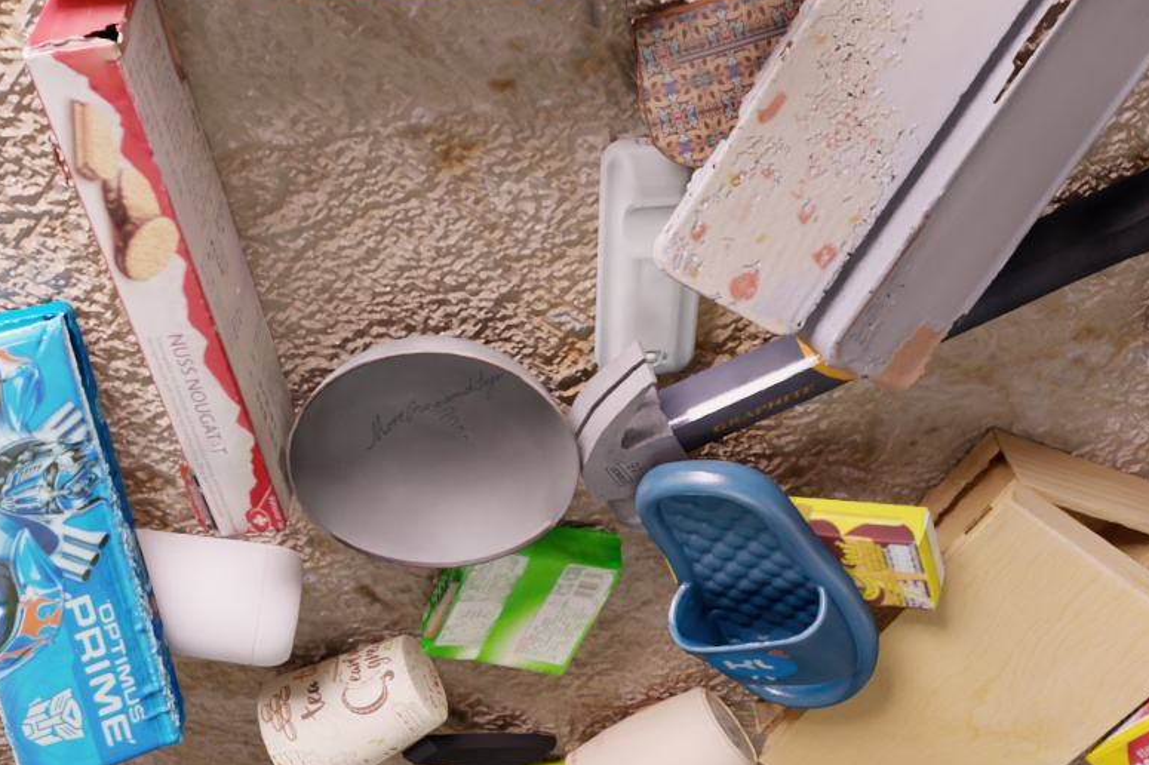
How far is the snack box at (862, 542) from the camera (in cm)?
74.2
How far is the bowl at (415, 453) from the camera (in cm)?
69.6
